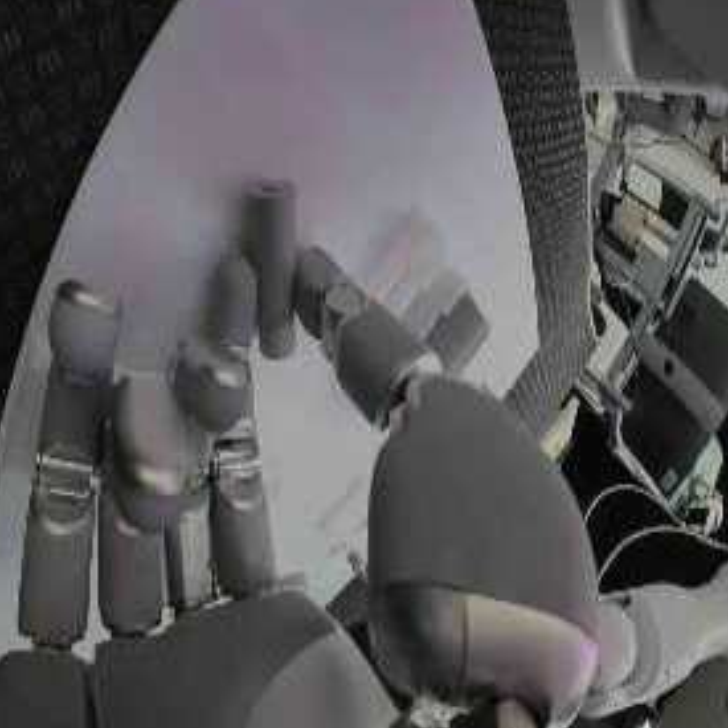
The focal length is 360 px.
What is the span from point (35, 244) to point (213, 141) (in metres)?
0.056

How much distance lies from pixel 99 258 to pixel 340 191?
8.2cm

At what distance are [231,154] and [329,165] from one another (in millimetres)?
35

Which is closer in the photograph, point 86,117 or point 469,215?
point 86,117

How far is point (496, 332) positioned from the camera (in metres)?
0.272

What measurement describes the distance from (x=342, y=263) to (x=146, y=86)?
8.7 centimetres

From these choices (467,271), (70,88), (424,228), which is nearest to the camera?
(70,88)

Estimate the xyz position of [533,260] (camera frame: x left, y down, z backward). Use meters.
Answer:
(-0.132, -0.063, -0.263)

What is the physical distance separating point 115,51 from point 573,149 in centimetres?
27.3

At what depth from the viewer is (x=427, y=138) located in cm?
13.6

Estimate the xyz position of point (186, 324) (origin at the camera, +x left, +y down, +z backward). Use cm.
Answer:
(5.9, -1.1, -10.9)

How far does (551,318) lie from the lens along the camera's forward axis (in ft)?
1.205

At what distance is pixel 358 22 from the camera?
0.314 ft

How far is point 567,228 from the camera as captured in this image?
286 millimetres

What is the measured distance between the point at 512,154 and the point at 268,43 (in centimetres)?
14.3

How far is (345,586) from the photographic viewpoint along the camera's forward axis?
1.309 feet

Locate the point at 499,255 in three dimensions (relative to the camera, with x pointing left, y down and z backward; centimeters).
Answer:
(-8.6, -5.4, -21.8)

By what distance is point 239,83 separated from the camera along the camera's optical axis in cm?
8.4

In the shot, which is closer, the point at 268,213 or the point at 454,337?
the point at 268,213

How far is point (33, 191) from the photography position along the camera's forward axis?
6.2 centimetres

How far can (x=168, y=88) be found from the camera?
73 mm

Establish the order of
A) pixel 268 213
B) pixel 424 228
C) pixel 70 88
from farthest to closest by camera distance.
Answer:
pixel 424 228 → pixel 268 213 → pixel 70 88

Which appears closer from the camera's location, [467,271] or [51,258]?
[51,258]
